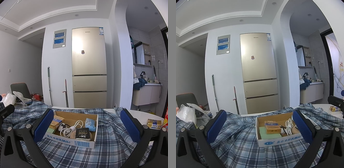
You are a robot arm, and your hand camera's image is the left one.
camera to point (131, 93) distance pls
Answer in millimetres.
Close to 1217 mm.

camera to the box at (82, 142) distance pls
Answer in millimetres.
Close to 198 mm.

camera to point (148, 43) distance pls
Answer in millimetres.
Close to 1404 mm.

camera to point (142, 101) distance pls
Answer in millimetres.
Close to 1194 mm.

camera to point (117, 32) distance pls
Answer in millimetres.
Close to 1127 mm.

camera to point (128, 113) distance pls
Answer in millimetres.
Close to 81 mm.

